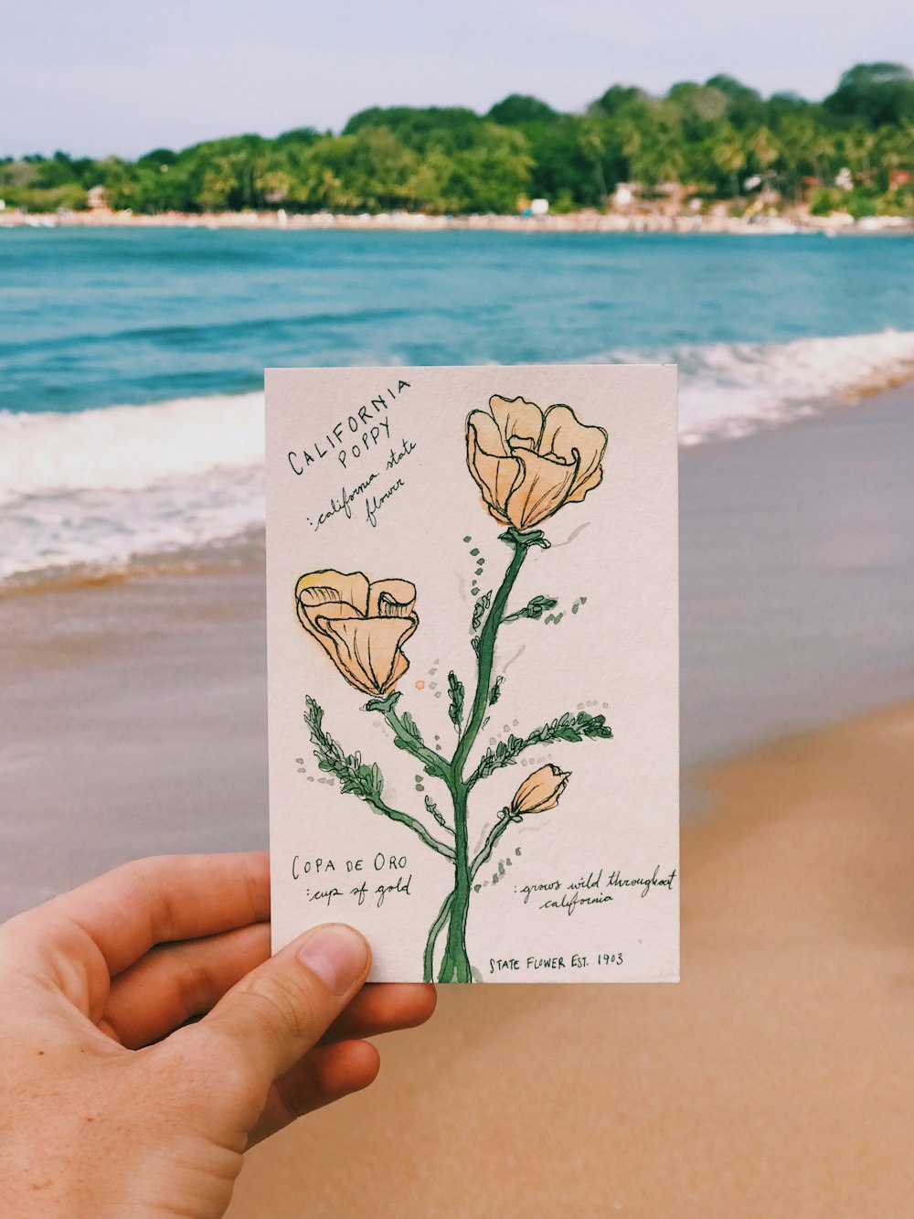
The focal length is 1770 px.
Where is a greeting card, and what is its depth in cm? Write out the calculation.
Location: (477, 667)
Opposite edges: (452, 369), (501, 979)
Span in pixels = sqrt((501 - 452)^2 + (979 - 369)^2) = 612 px
Real span ≈ 15.0 cm
Distance = focal length * real span / span in pixels = 1770 * 15.0 / 612 = 43.4 cm
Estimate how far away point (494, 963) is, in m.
0.44
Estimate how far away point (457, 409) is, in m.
0.43
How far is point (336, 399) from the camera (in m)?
0.43
